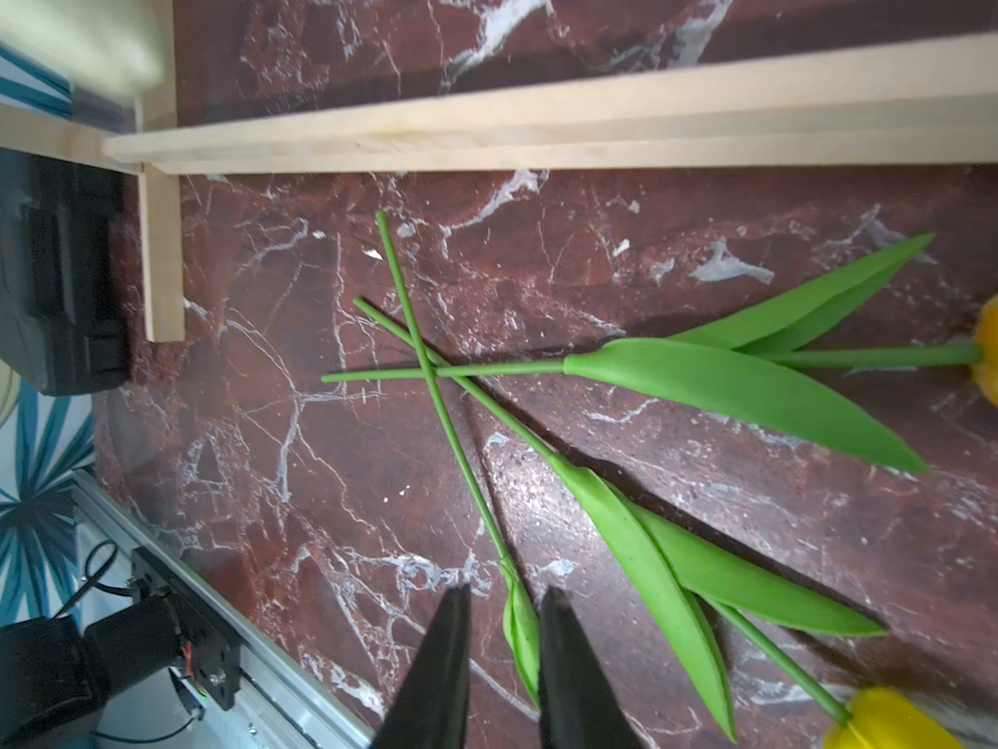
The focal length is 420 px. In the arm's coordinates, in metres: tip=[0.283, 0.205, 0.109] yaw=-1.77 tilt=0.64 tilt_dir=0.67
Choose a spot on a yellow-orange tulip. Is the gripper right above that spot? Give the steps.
Yellow-orange tulip: at (887, 724)
Going straight down, the gripper lands at: (613, 485)
Gap right in the image ~ 0.086 m
Gap up in the image ~ -0.049 m
Image right, in the arm's axes = (cos(yaw), sin(yaw)) = (cos(-1.77), sin(-1.77)) = (-0.198, -0.980)
Image up, in the arm's axes = (-sin(yaw), cos(yaw)) = (0.980, -0.198)
Move = gap right * image right + gap up * image up = 0.086 * (-0.198, -0.980) + (-0.049) * (0.980, -0.198) = (-0.065, -0.075) m
Target = tip + move = (0.283, 0.205) + (-0.065, -0.075) = (0.218, 0.130) m
Length of the move = sqrt((-0.065)**2 + (-0.075)**2) = 0.099 m
Lined up (within 0.02 m)? 0.099 >= 0.02, so no
